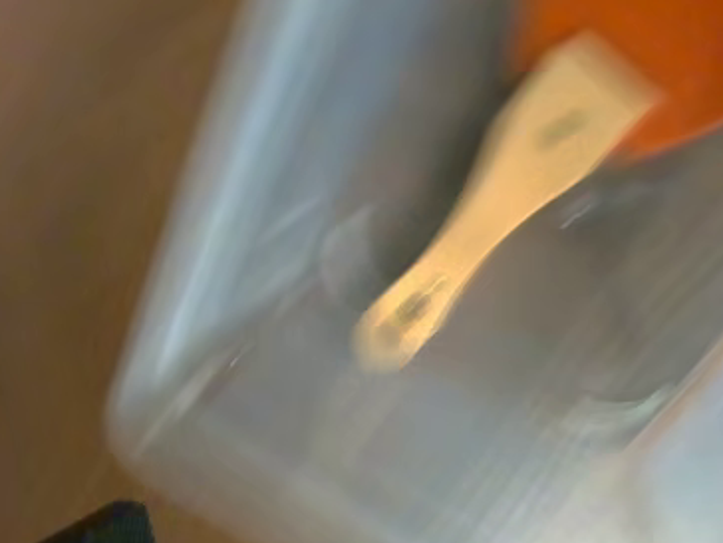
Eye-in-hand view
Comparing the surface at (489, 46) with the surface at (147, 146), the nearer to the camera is the surface at (489, 46).
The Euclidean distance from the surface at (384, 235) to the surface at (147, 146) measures 9.9 cm.
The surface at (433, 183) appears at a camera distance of 24.2 cm.
